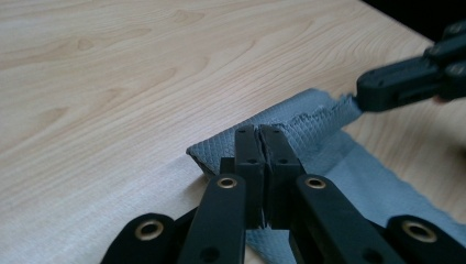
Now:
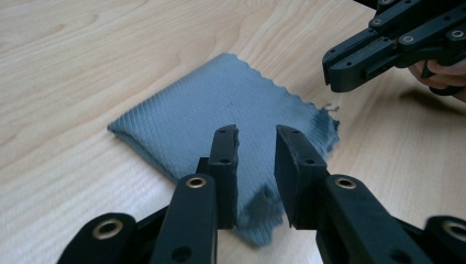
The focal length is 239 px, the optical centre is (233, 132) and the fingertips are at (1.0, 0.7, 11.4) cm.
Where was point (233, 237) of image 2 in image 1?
out of view
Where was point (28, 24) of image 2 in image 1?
[142, 65]
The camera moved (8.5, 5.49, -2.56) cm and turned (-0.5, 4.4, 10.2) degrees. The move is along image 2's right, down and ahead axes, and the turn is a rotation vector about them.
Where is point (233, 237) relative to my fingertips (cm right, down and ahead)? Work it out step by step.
Match in image 1: out of view, so can't triangulate
Depth by eye ≈ 12.8 cm
Right of the camera = (x - centre x) × depth / focal length = (233 - 233) × 12.8 / 239 = 0.0 cm
Down from the camera = (y - centre y) × depth / focal length = (237 - 132) × 12.8 / 239 = 5.6 cm
Offset = (right, down, depth) - fingertips = (0.0, 5.6, 12.8) - (1.0, 0.7, 11.4) = (-1.0, 4.9, 1.4) cm
Between the fingers? no
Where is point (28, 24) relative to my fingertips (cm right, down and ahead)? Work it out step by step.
Match in image 1: (142, 65)
Lens distortion: small
With the camera's turn undone = (142, 65) rotated by (0.5, -4.4, -10.2) degrees = (109, 80)
Shift in x = 109 - 28 = 81 px
Pixels from centre = 109 - 233 = -124 px
Depth = (focal length × move right - pixels from centre × move ahead) / shift = (239 × 8.5 - (-124) × (-2.56)) / 81 = (2031.5 - 317.44) / 81 = 1714.06 / 81 = 21.2 cm
Right of the camera ≈ -18.4 cm
Down from the camera ≈ -9.6 cm
Offset = (right, down, depth) - fingertips = (-18.4, -9.6, 21.2) - (1.0, 0.7, 11.4) = (-19.4, -10.3, 9.8) cm
Between the fingers? no
